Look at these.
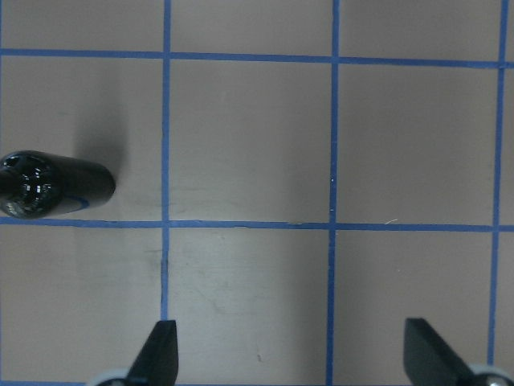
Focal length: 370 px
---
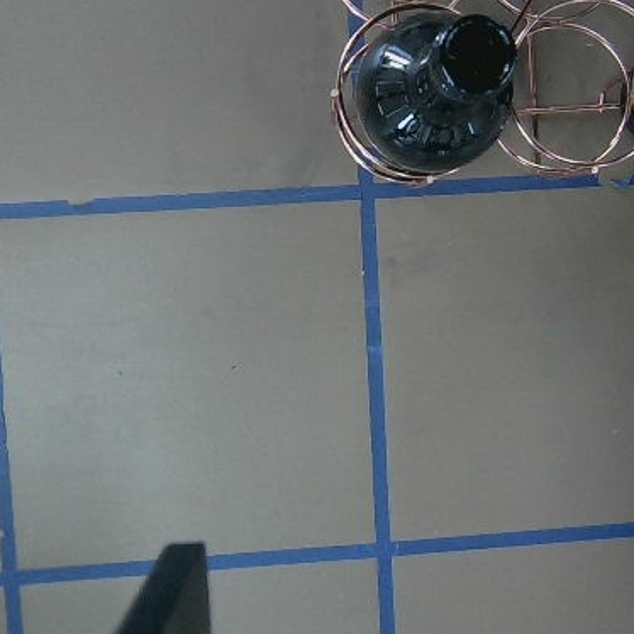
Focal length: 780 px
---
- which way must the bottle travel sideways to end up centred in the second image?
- left
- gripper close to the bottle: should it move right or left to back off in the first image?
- right
